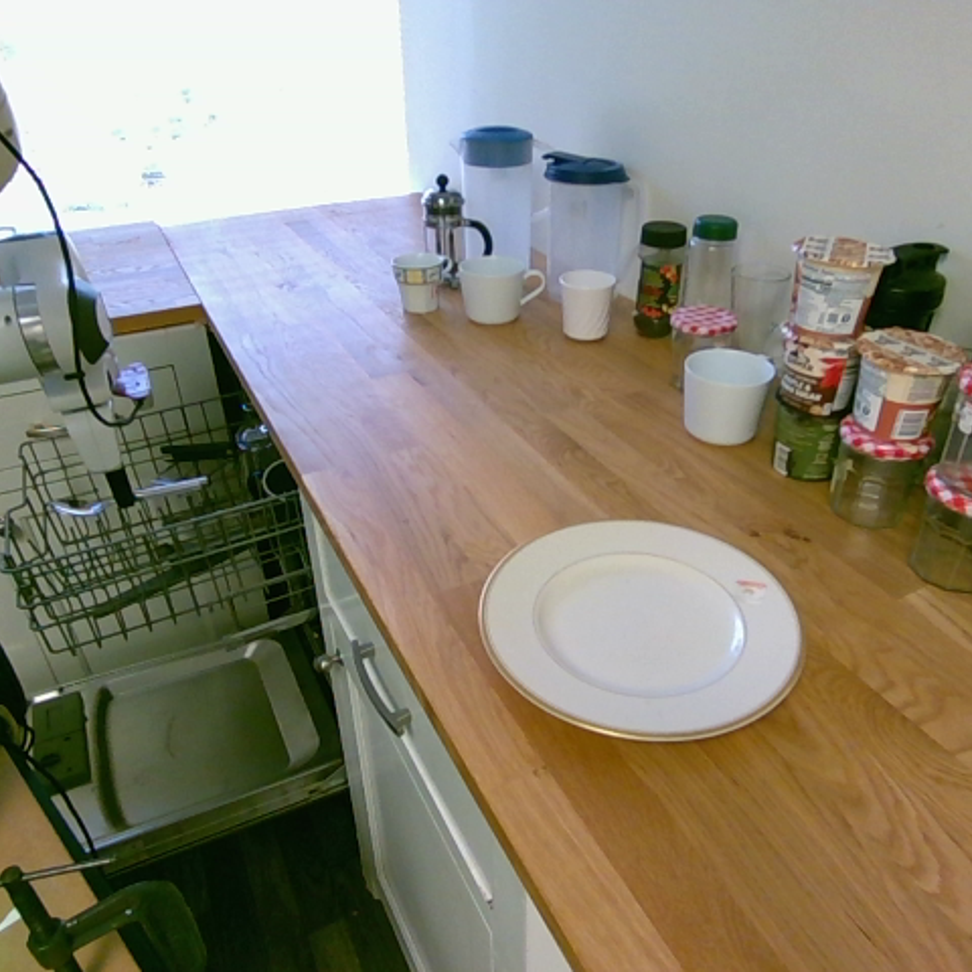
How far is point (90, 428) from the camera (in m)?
0.889
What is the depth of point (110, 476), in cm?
100.4
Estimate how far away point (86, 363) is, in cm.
82.5
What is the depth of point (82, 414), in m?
0.888
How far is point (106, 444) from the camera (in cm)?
90.2
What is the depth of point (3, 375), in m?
0.798
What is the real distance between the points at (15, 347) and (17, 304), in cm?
4.2
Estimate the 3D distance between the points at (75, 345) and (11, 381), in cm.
8.1
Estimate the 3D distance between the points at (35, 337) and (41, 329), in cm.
1.0
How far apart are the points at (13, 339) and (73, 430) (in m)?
0.133
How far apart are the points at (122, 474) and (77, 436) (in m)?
0.131
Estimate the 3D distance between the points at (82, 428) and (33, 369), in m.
0.098
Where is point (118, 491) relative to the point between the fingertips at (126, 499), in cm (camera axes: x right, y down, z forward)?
0.1, -1.1, -2.3
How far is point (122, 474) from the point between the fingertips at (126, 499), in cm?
4.9
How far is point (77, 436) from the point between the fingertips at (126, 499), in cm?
17.7
